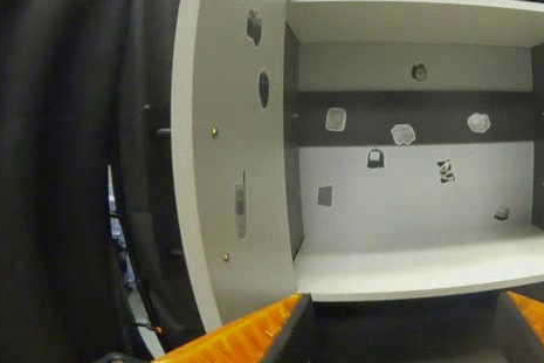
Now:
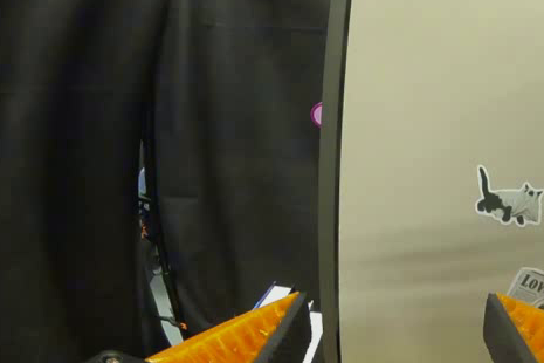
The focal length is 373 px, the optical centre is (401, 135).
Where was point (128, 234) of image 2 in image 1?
[104, 249]
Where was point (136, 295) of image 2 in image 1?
[114, 303]
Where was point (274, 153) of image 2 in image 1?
hidden
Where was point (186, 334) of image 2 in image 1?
[165, 336]
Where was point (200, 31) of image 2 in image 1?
[153, 65]
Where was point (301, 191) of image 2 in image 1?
hidden
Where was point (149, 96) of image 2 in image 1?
[113, 124]
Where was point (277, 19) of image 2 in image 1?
hidden
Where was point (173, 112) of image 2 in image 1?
[135, 137]
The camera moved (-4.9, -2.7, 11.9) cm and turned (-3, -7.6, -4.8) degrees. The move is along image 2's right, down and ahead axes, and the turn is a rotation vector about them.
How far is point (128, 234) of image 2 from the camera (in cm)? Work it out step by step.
In image 1: (104, 249)
Lens distortion: too large to triangulate
Depth by eye ≈ 54.8 cm
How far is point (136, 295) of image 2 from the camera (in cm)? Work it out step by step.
In image 1: (114, 303)
Lens distortion: too large to triangulate
Depth by eye ≈ 54.3 cm
